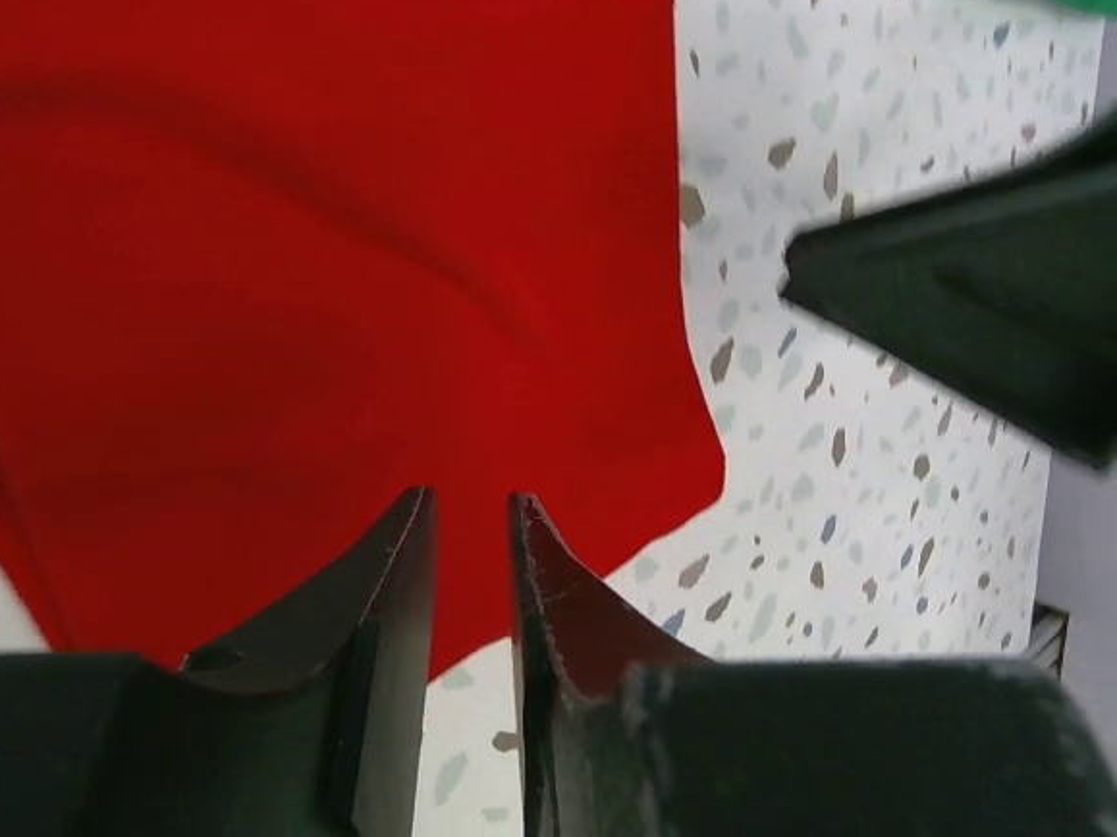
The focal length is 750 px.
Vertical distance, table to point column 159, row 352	19 millimeters
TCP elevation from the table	88 millimeters
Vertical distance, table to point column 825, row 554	0 millimeters
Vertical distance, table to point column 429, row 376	19 millimeters
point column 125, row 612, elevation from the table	16 millimeters
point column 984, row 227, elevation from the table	128 millimeters
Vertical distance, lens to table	206 millimeters
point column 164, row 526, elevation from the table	17 millimeters
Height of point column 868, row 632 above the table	0 millimeters
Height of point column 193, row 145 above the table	22 millimeters
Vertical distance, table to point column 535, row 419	19 millimeters
